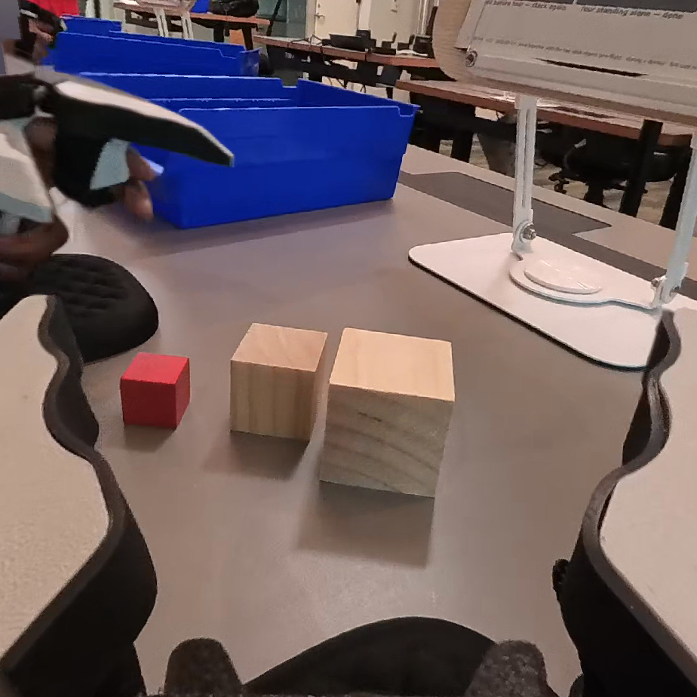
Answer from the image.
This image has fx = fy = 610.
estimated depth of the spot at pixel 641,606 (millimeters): 65
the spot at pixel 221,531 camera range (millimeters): 236
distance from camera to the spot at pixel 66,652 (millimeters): 65
